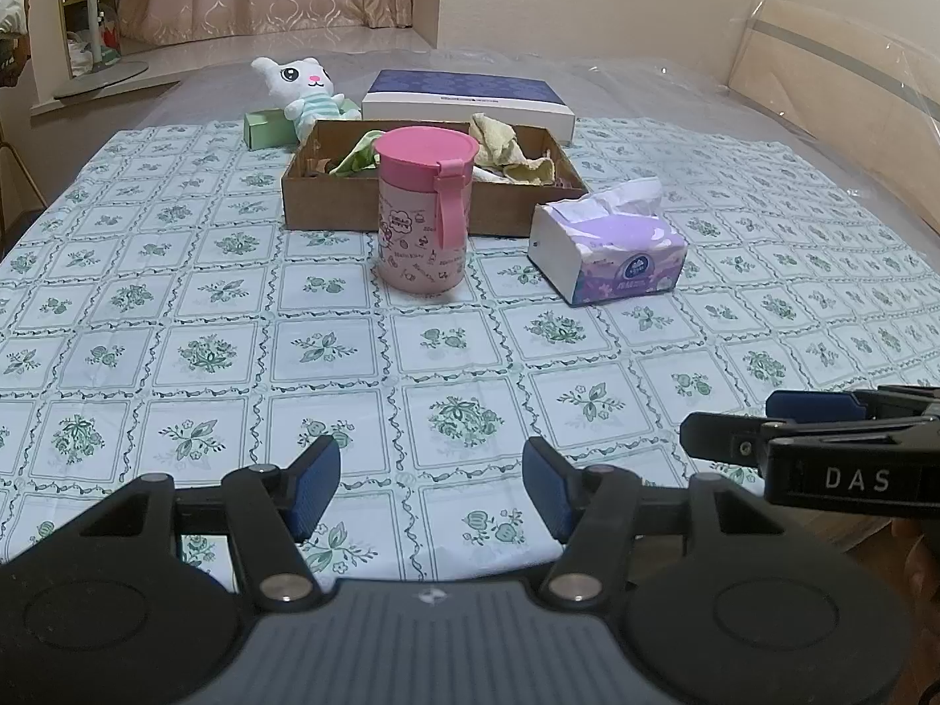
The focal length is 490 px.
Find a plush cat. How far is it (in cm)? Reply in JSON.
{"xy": [302, 86], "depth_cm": 67.7}
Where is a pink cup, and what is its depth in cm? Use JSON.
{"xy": [423, 212], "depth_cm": 41.5}
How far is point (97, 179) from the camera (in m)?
0.628
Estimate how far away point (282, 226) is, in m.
0.544
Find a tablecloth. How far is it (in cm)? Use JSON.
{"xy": [180, 318], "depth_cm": 41.3}
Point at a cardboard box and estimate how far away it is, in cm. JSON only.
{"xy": [339, 208], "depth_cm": 52.1}
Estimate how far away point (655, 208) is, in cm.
47.6
